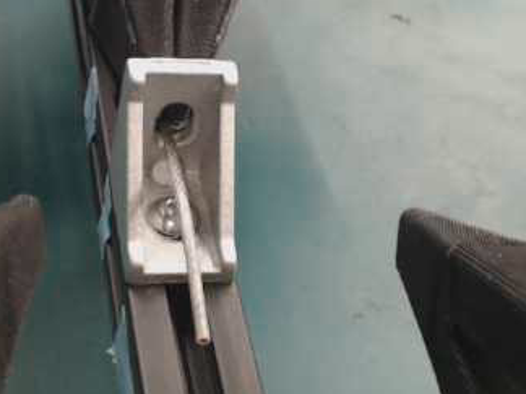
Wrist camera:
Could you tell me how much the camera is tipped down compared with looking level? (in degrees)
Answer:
roughly 45°
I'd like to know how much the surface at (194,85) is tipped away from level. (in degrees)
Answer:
roughly 82°
